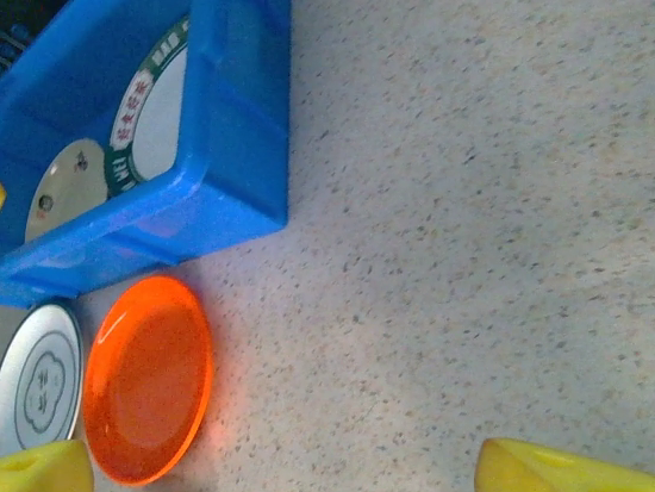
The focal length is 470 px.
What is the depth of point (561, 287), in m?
0.197
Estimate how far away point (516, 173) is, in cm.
22.1
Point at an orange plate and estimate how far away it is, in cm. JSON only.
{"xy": [150, 360], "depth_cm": 35.8}
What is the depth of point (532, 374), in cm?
19.6
